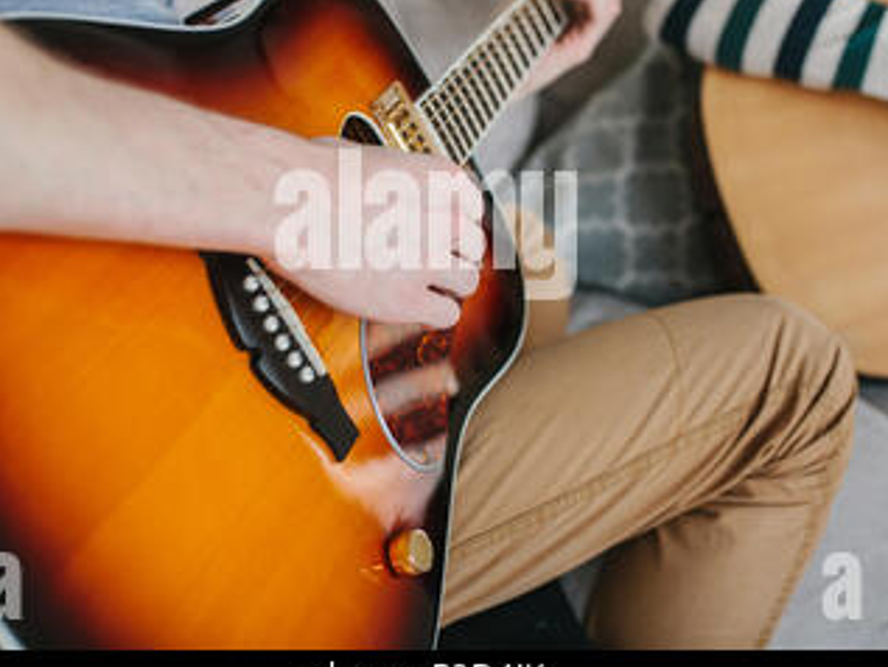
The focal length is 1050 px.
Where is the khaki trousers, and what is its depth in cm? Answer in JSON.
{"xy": [656, 469], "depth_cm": 82.8}
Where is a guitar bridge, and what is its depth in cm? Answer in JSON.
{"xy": [278, 346], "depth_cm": 65.6}
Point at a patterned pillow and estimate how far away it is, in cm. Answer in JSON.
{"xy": [640, 186], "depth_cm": 124.3}
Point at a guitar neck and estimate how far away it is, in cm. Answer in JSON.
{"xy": [494, 68], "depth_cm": 94.7}
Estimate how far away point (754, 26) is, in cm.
112.1
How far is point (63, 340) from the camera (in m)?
0.57
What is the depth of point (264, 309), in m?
0.65
